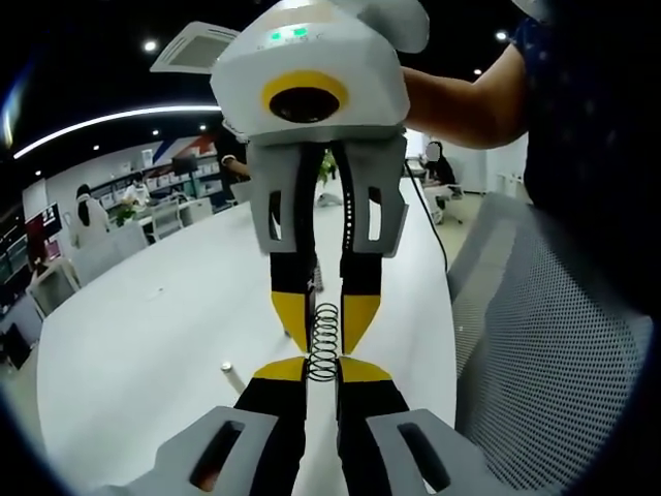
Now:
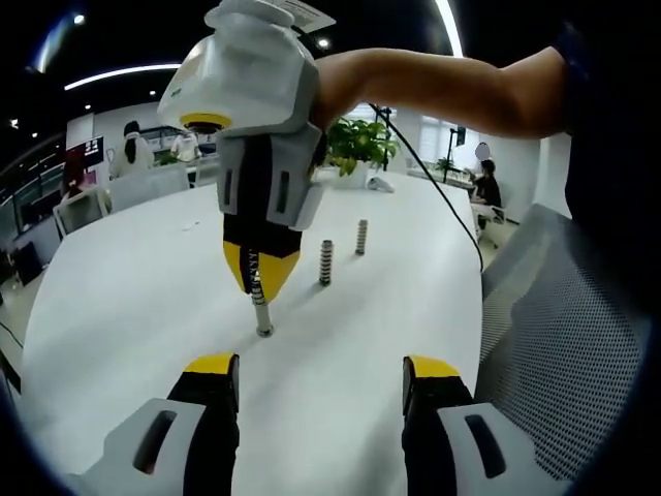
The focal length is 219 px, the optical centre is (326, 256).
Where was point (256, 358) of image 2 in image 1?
hidden
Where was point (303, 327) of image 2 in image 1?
hidden
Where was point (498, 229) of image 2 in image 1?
[458, 205]
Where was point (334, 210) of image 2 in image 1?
hidden
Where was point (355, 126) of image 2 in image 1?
hidden
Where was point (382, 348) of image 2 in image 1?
hidden
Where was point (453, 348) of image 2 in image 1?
[428, 368]
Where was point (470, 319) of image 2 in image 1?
[441, 331]
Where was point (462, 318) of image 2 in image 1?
[432, 333]
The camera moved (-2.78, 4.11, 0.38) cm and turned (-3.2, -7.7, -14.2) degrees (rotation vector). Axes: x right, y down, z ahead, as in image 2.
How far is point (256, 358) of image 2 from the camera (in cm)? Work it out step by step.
Match in image 1: hidden, so can't triangulate
Depth by eye ≈ 17.1 cm
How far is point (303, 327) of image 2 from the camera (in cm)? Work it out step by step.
Match in image 1: hidden, so can't triangulate
Depth by eye ≈ 21.1 cm
